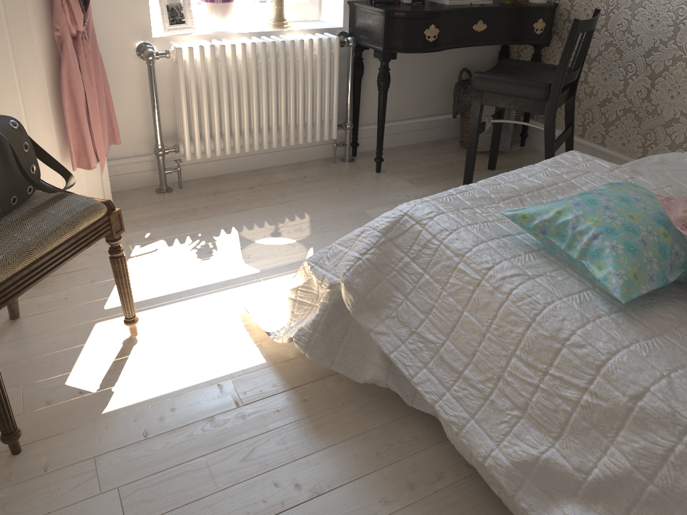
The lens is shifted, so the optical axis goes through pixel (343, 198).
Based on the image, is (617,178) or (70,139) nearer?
(617,178)

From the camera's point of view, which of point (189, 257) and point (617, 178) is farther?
point (189, 257)

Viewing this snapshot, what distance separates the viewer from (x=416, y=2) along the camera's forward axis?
2945 mm

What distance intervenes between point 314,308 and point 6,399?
2.55 ft

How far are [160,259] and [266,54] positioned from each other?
1100 millimetres

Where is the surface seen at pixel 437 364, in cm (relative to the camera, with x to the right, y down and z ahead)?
(21, 37, 133)

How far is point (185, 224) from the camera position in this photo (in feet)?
8.17

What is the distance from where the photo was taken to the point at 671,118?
8.99ft

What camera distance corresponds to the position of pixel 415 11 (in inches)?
106

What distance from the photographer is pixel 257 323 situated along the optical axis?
71.0 inches

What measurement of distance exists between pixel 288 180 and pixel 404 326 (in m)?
1.64

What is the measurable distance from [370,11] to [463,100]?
77cm

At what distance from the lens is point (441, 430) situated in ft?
4.96

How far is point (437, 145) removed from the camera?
351 centimetres

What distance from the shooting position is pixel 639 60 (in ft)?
9.29

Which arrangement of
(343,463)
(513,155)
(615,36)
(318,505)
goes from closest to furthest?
(318,505) → (343,463) → (615,36) → (513,155)

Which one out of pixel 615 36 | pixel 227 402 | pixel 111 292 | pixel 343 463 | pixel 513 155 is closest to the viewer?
pixel 343 463

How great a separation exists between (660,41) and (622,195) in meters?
1.79

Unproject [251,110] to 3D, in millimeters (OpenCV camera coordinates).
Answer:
(-436, -418, 2821)

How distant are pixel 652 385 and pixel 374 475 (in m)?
0.68

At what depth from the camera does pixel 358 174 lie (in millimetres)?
3056

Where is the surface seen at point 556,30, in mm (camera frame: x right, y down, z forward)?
(1162, -914, 3231)

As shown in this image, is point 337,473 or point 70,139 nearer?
point 337,473
